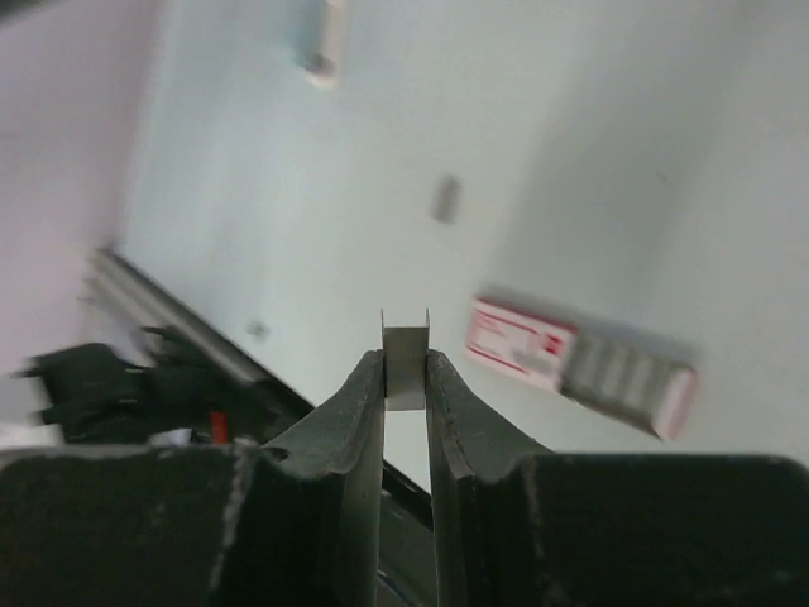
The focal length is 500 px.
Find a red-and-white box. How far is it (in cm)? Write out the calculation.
Location: (529, 347)
Edges: (468, 331), (567, 359)
Span in the image = √((567 - 468)² + (359 - 331)²) = 103 px
True span ≈ 6.3 cm
Distance from the camera = focal length × true span / span in the image = 500 × 6.3 / 103 = 30.6 cm
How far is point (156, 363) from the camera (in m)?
0.550
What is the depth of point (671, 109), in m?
0.252
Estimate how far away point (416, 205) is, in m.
0.349
